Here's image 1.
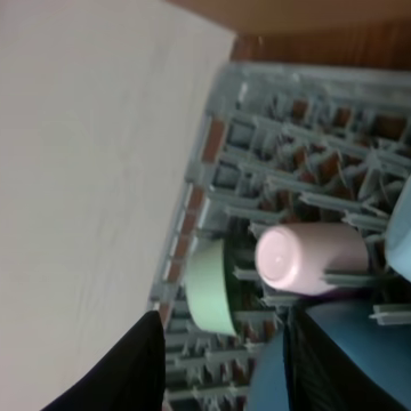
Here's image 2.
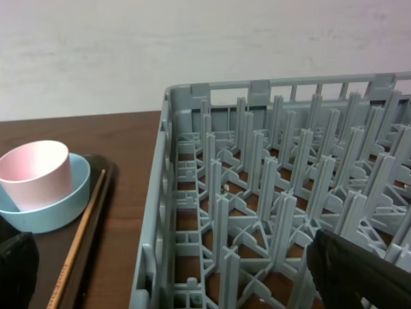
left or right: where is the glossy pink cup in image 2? left
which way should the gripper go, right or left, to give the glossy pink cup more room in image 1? left
